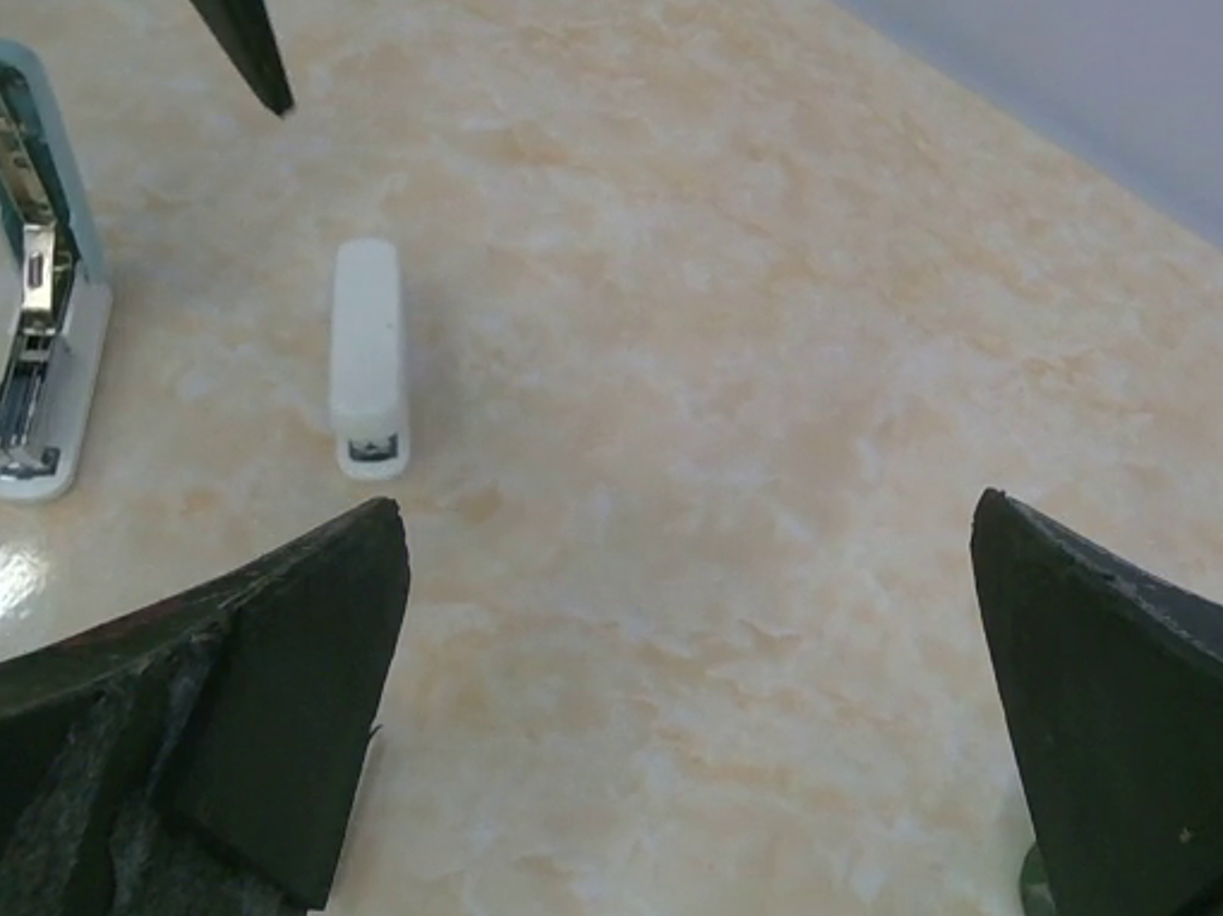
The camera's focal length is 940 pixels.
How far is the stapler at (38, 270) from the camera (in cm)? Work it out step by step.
Actual span ≈ 16.7 cm
Edges: (19, 45), (57, 494)
Span in pixels = sqrt((57 - 19)^2 + (494 - 45)^2) = 451 px
Distance from the camera = focal length * actual span / span in pixels = 940 * 16.7 / 451 = 34.8 cm
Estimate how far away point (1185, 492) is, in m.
0.507
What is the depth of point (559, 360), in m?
0.454
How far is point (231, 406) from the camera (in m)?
0.404
